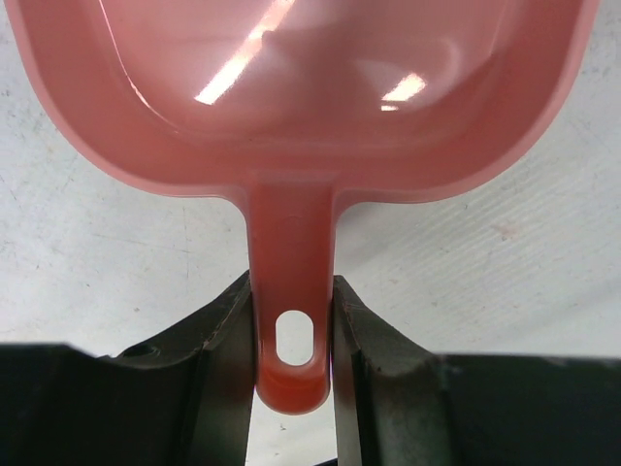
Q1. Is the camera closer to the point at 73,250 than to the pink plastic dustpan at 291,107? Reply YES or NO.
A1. NO

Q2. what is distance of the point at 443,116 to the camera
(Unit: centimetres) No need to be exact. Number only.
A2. 12

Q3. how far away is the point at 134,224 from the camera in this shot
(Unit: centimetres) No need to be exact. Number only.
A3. 18

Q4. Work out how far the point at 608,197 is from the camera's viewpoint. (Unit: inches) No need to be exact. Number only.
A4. 6

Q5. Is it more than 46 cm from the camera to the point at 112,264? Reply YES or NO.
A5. NO

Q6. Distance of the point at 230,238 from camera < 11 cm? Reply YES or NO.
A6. NO

